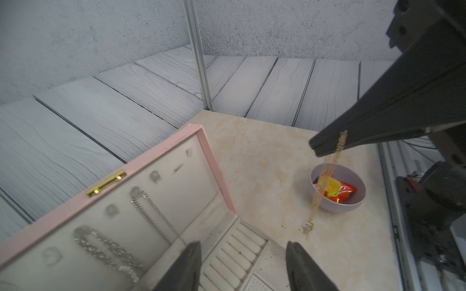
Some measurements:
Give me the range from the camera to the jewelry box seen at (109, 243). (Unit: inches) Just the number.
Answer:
6.3
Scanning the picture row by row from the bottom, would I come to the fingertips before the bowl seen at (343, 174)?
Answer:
yes
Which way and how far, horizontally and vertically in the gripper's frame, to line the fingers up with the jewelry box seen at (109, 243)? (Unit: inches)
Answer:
left by 5.0, down by 2.3
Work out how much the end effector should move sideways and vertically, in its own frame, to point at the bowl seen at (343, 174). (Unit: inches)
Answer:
right by 9.8, down by 5.0
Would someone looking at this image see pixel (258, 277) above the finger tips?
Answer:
no
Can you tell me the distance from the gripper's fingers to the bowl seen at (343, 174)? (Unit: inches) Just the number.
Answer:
15.1
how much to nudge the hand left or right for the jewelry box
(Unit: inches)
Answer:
left by 5.0
